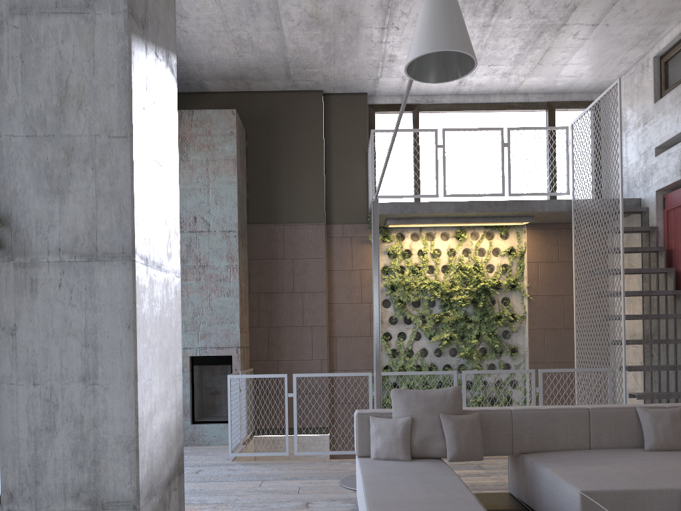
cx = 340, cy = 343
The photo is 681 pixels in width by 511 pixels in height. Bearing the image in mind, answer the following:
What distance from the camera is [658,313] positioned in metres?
7.56

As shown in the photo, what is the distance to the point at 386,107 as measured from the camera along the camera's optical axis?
8921 millimetres

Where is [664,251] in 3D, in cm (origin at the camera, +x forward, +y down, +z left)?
(739, -117, -411)

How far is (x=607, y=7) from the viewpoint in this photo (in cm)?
666

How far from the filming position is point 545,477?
4.06 metres

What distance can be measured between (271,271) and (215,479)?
3.70 meters

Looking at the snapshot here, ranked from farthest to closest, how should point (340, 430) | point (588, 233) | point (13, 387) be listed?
point (340, 430) > point (588, 233) > point (13, 387)

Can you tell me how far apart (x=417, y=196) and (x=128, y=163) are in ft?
21.7

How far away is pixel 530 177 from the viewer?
353 inches

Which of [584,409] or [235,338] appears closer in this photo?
[584,409]

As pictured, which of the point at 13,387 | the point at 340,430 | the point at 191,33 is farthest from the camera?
the point at 340,430

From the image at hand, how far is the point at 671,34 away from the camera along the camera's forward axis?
7.18m

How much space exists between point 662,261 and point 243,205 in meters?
5.67

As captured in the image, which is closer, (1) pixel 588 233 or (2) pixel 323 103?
(1) pixel 588 233

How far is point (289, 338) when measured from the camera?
866 centimetres

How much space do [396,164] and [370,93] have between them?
112cm

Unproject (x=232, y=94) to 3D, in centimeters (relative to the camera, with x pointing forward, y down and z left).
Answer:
(867, -369, 161)

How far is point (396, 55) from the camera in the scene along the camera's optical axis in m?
7.69

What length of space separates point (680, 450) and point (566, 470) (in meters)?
1.19

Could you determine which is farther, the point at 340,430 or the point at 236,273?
the point at 340,430

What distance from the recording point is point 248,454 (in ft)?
22.0

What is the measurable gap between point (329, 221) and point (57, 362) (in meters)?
7.37

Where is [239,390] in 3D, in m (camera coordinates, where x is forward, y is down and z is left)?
(6.70, 0.54, 1.17)
